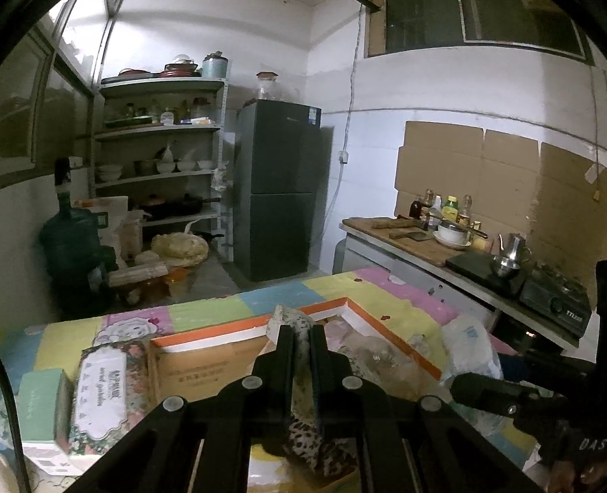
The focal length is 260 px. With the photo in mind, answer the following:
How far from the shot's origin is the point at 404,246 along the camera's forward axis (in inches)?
38.80

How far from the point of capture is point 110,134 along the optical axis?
4.145ft

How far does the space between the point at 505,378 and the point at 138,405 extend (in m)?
0.291

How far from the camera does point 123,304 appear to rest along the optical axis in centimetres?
78.7

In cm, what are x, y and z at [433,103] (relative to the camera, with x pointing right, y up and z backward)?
(80.8, 92.1, -126.9)

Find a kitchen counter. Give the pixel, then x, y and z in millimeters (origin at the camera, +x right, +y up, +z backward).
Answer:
(422,246), at (507, 5, -1003)

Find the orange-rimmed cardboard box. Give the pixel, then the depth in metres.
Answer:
(372,321), 0.347 metres

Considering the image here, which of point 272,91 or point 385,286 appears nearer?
point 385,286

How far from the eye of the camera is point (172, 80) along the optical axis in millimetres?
1376

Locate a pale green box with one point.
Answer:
(40, 408)

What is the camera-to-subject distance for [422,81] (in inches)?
50.63

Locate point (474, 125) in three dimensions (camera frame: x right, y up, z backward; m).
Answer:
(0.955, 0.705, -1.080)

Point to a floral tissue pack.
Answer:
[98,392]

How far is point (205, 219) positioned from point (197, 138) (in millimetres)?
703

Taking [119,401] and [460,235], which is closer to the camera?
[119,401]

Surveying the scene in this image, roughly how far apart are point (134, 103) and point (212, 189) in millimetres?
1070

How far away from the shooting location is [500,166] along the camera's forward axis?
987mm

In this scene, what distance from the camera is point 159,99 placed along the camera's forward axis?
1613 mm

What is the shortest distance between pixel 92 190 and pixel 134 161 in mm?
411

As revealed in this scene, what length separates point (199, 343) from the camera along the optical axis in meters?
0.288

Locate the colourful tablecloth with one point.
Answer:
(77, 338)

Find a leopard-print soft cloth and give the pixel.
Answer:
[293,322]

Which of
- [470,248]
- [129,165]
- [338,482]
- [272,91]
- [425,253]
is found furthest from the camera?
[272,91]
